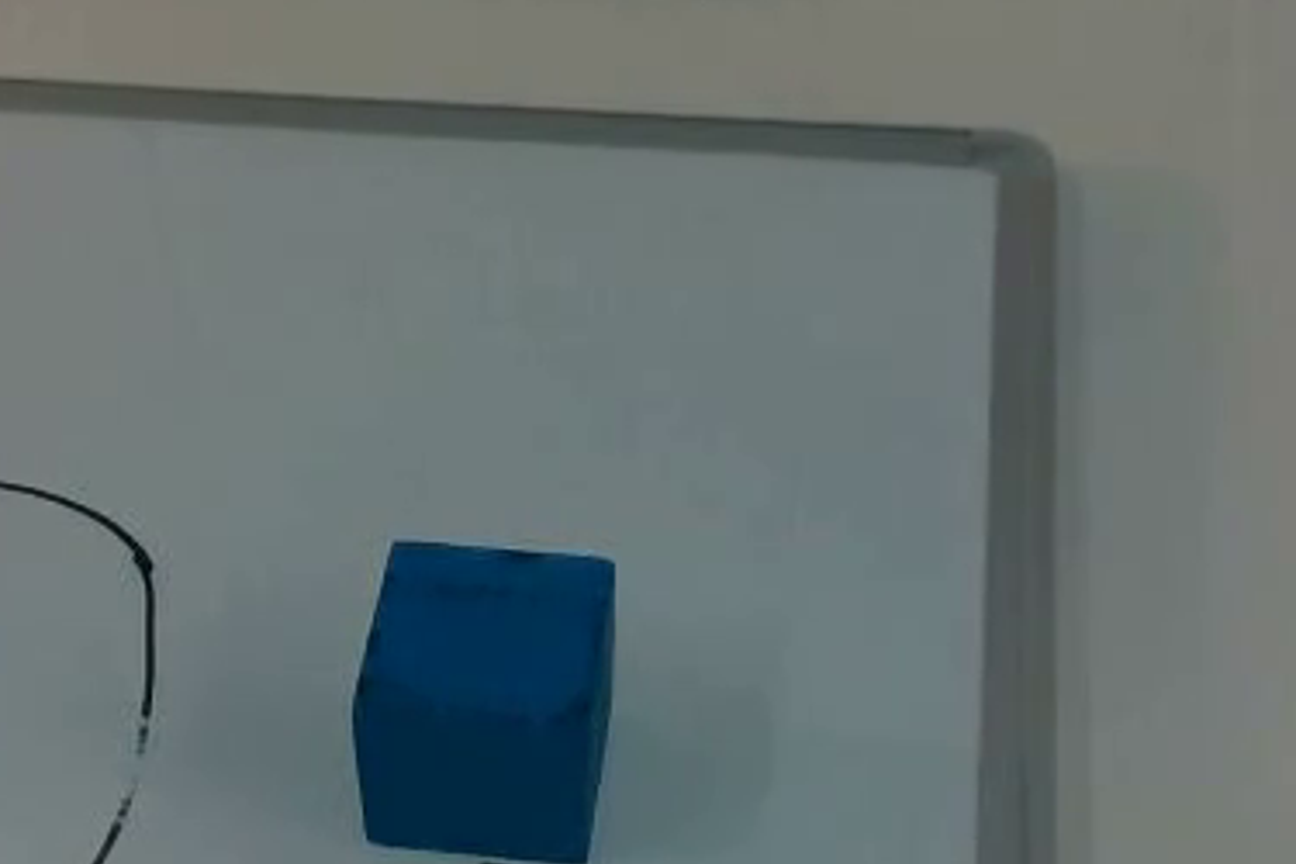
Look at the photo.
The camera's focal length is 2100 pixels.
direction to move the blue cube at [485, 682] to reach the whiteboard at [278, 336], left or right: left
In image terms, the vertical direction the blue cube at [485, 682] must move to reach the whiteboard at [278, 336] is up.
